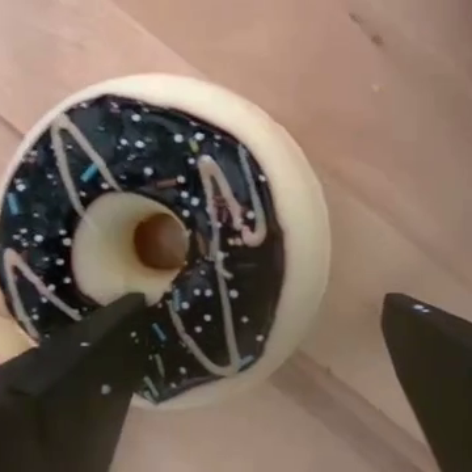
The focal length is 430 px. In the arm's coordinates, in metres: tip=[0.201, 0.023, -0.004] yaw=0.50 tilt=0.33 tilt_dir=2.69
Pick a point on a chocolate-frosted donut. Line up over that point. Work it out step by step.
Chocolate-frosted donut: at (164, 236)
Spot straight below the gripper: (270, 311)
Offset right in the picture ≈ -0.028 m
Offset up in the picture ≈ 0.019 m
Picture right, in the arm's axes = (cos(yaw), sin(yaw)) = (cos(0.50), sin(0.50)) = (0.878, 0.479)
Picture up, in the arm's axes = (-sin(yaw), cos(yaw)) = (-0.479, 0.878)
Move = offset right · picture right + offset up · picture up = -0.028 · (0.878, 0.479) + 0.019 · (-0.479, 0.878) = (-0.034, 0.003) m
Target = tip + move = (0.201, 0.023) + (-0.034, 0.003) = (0.167, 0.026) m
Length of the move = √((-0.034)² + 0.003²) = 0.034 m
Already lined up (within 0.02 m)? 0.034 ≥ 0.02, so no
